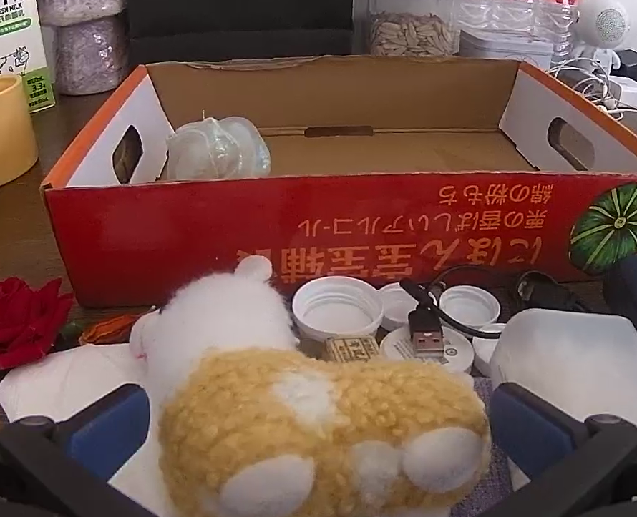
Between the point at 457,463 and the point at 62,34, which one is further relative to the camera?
the point at 62,34

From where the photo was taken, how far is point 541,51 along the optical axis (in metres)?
0.56

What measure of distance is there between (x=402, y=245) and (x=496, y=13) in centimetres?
50.9

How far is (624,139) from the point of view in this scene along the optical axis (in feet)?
0.95

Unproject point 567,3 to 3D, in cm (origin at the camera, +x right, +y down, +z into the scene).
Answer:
(32.9, -33.7, 59.5)

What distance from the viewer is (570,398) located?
157 millimetres

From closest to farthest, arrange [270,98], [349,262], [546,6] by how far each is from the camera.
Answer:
[349,262] < [270,98] < [546,6]

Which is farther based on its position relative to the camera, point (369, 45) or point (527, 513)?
point (369, 45)

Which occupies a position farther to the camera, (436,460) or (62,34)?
(62,34)

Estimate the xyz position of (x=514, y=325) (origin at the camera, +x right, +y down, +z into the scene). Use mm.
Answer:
(74, 25, 192)

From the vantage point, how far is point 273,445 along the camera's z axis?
0.417ft

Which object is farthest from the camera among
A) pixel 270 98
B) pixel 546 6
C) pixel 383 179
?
pixel 546 6

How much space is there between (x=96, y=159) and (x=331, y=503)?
0.23 metres

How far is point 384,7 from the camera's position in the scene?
545 mm

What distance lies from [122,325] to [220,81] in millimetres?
250

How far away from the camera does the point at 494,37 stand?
0.57 m

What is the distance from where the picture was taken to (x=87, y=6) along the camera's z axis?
51.3 centimetres

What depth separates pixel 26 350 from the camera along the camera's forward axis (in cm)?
20.5

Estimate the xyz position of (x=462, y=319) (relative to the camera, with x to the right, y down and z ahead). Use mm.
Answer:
(67, 28, 243)

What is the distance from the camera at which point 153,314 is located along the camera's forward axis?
0.20 m

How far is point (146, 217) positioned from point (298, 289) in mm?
81

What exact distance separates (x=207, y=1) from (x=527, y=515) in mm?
589
